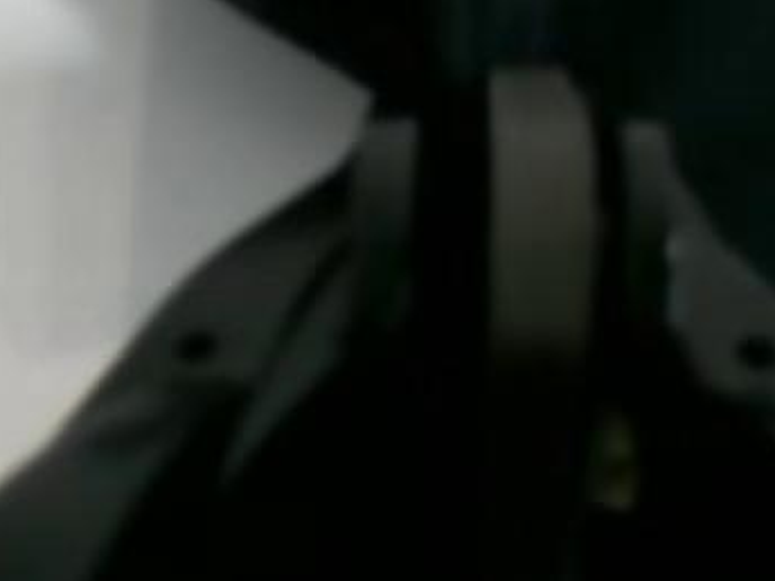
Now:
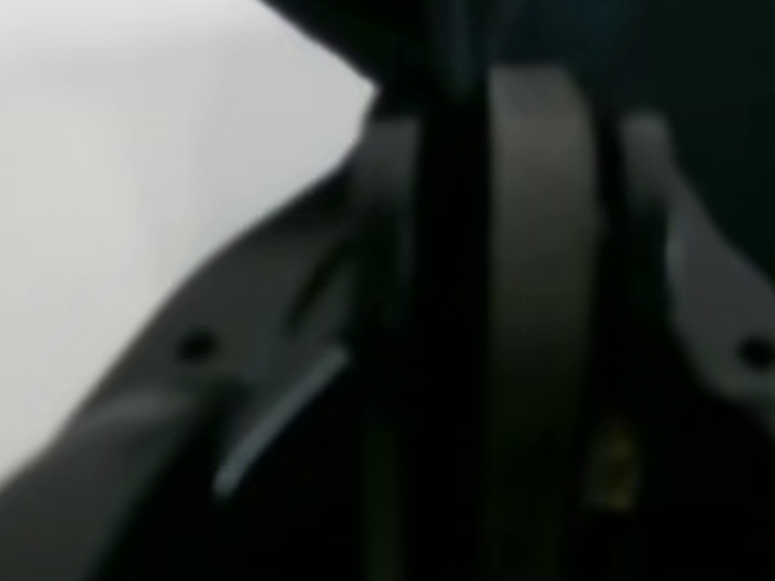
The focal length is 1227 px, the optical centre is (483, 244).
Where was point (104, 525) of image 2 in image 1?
on the gripper
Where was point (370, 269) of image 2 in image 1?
on the gripper
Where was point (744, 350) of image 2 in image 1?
on the gripper
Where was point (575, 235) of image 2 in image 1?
on the gripper
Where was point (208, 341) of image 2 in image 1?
on the gripper
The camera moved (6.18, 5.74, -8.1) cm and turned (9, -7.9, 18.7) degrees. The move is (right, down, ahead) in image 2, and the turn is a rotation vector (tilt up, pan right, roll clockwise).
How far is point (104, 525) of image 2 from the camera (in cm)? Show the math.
In image 1: it moves with the camera, so can't triangulate
Estimated depth ≈ 7.0 cm
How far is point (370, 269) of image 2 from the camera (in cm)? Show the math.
In image 1: it moves with the camera, so can't triangulate
Estimated depth ≈ 9.7 cm
